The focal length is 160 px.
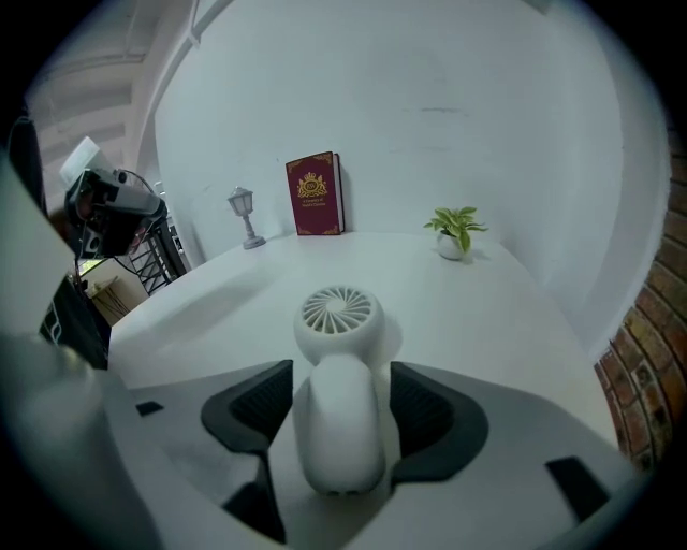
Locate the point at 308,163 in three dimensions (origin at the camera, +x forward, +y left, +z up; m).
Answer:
(0.375, 0.093, 0.303)

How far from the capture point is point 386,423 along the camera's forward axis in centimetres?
8.2

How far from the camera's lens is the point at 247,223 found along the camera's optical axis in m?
0.447

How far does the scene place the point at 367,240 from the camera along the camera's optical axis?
389mm

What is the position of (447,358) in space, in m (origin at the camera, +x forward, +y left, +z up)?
(0.117, -0.089, -0.069)

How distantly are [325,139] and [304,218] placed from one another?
0.234m

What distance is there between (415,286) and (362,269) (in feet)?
0.304

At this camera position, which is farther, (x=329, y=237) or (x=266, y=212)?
(x=266, y=212)

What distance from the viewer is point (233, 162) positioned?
19.95 inches

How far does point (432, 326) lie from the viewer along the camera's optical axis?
14.9 centimetres

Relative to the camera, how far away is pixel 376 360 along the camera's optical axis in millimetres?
130

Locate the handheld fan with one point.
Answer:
(339, 370)

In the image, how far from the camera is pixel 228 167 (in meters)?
0.528

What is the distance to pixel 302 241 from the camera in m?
0.445

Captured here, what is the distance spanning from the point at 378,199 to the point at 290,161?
27.2 centimetres

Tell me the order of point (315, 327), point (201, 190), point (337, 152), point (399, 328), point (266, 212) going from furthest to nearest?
point (201, 190)
point (266, 212)
point (337, 152)
point (399, 328)
point (315, 327)

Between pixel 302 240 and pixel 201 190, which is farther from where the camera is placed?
pixel 201 190

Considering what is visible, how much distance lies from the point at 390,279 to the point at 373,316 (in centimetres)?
13.6
